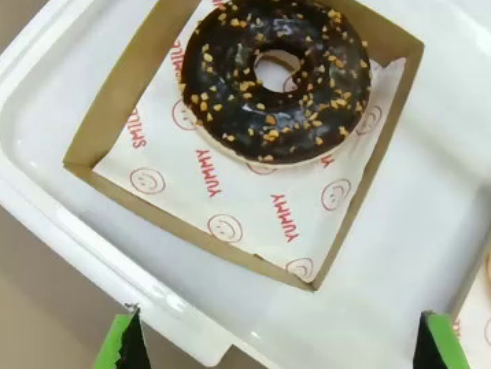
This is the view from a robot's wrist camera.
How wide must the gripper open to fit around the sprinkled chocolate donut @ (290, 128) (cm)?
8.8 cm
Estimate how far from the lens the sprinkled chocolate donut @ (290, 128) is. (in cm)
21.9 cm
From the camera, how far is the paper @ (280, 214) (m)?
0.245 m
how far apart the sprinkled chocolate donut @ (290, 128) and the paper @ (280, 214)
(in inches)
1.9 in
